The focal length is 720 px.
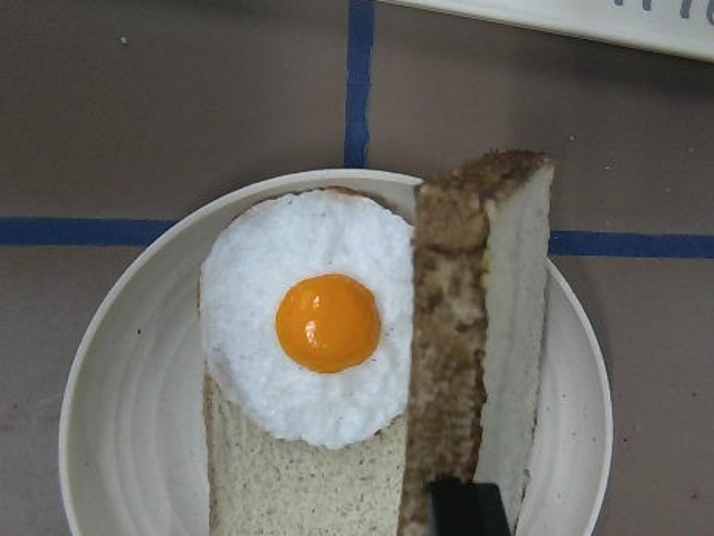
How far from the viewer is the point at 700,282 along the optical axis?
0.29 m

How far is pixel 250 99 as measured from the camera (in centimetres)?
27.4

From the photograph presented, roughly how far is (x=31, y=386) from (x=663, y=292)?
0.823 feet

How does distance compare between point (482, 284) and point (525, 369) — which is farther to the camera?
point (525, 369)

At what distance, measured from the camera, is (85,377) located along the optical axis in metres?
0.25

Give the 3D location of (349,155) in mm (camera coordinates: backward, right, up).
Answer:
(-279, -3, 43)

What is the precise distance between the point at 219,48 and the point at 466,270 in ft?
0.55

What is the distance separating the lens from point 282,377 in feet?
0.83

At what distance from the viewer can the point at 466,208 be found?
14.3 centimetres

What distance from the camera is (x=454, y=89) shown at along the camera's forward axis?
0.918 feet

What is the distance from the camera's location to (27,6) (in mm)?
265

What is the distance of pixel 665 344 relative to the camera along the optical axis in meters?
0.29

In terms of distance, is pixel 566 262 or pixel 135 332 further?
pixel 566 262

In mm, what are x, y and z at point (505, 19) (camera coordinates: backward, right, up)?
(-273, 57, 96)

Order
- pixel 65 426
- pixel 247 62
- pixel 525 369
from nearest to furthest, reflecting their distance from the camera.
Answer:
pixel 525 369 < pixel 65 426 < pixel 247 62

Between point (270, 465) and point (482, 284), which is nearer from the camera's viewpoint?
point (482, 284)

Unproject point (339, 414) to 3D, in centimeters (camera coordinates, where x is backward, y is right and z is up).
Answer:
(-25.8, -0.6, -5.2)

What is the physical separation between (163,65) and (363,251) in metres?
0.10

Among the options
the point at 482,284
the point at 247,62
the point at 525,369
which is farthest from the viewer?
the point at 247,62

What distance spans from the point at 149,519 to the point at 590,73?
9.49 inches

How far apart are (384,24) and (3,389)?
19.7cm

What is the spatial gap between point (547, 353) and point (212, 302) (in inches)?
5.03

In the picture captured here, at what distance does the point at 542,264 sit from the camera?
186mm
